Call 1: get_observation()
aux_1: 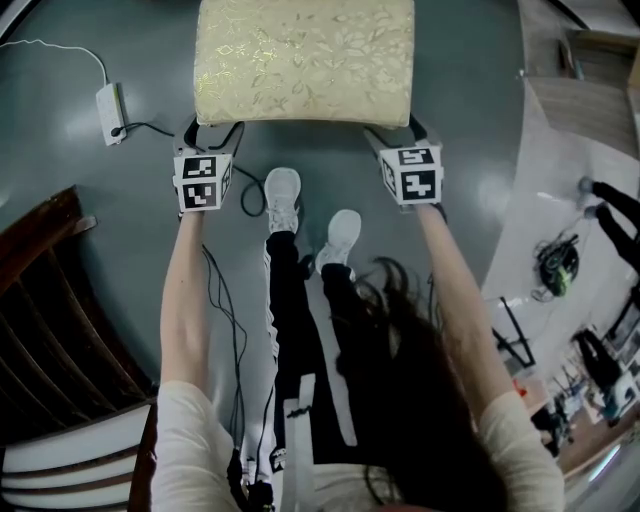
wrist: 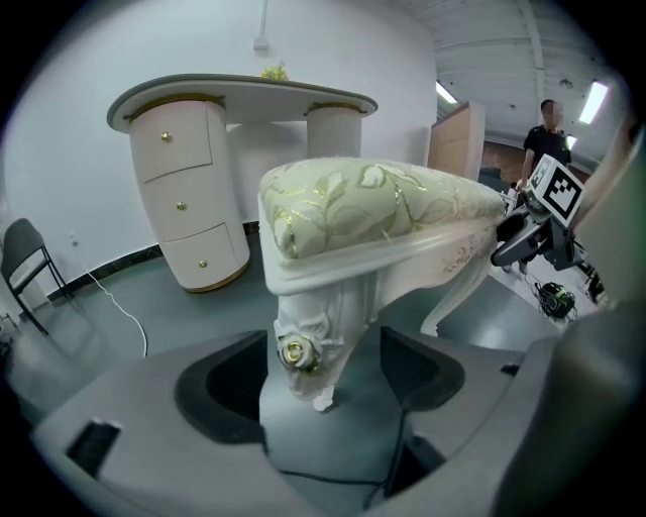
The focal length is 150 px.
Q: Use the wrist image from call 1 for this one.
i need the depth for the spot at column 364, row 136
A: 954mm
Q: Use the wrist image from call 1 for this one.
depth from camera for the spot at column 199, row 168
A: 360mm
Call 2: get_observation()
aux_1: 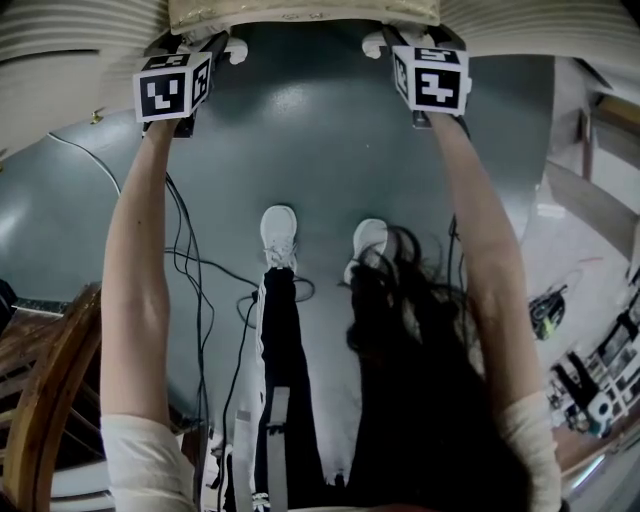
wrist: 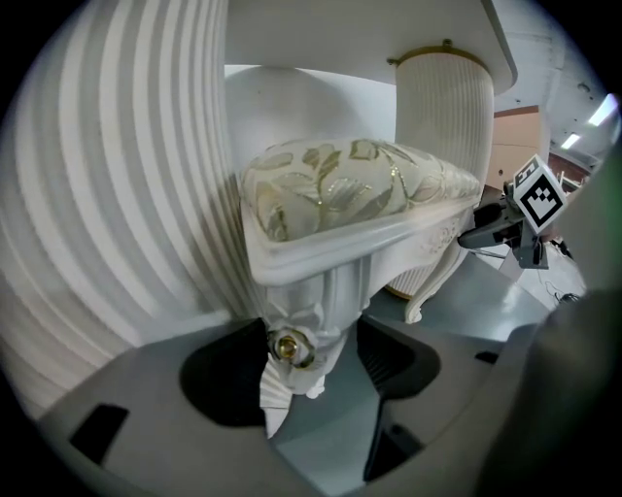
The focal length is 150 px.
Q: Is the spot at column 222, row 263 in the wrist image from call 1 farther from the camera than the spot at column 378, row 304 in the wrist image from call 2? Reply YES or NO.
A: YES
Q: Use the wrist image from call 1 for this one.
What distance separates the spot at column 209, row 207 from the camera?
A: 438mm
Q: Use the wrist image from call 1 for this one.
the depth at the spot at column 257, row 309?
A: 495mm
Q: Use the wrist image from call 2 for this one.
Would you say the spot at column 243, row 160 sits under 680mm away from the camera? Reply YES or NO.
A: YES
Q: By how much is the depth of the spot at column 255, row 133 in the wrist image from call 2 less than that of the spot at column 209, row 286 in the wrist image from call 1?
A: 213mm
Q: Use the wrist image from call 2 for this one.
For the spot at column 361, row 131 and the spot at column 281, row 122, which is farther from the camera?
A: The spot at column 361, row 131
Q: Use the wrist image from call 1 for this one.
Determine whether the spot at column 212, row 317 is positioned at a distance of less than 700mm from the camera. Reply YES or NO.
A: YES
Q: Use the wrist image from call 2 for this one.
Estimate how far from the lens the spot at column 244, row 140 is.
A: 314mm
